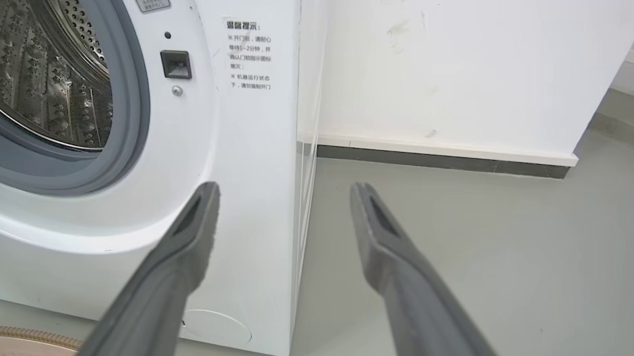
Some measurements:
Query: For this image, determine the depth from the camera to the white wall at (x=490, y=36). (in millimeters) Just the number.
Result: 747
